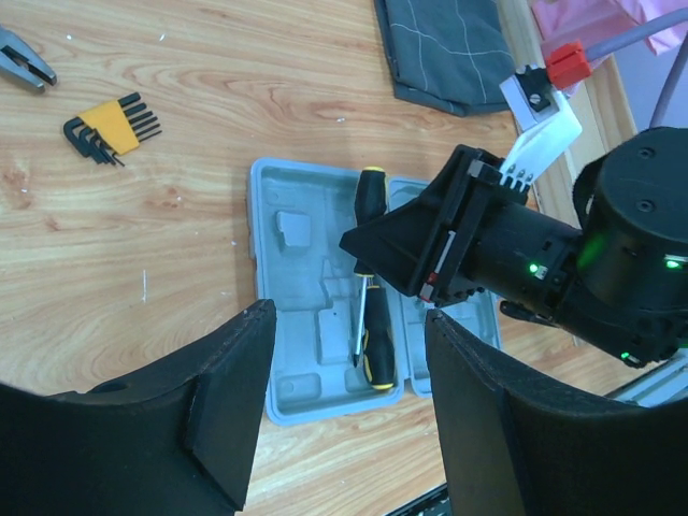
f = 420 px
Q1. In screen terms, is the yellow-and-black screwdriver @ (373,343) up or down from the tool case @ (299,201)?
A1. Down.

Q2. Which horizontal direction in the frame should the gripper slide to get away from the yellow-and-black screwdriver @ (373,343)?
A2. Left.

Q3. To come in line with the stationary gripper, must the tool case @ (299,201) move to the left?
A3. No.

